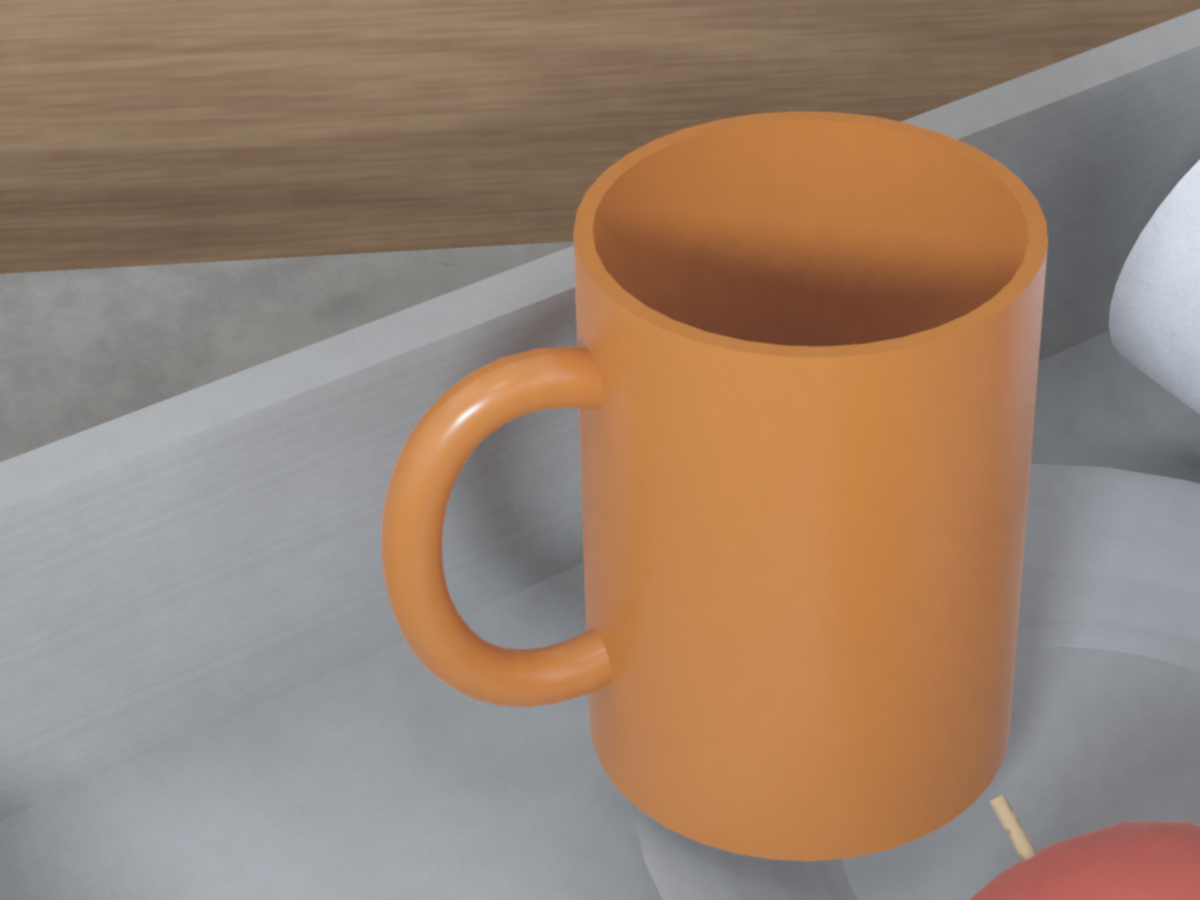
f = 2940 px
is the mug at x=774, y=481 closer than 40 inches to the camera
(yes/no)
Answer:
Yes
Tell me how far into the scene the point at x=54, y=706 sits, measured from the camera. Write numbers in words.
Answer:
Twenty-one inches
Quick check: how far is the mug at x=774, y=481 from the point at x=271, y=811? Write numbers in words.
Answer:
Five inches
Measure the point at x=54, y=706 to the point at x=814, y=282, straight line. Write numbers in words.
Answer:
Six inches
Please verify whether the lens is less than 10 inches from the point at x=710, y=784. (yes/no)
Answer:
No
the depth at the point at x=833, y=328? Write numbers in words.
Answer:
Twenty-one inches
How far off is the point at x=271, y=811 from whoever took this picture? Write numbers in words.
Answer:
Twenty-one inches
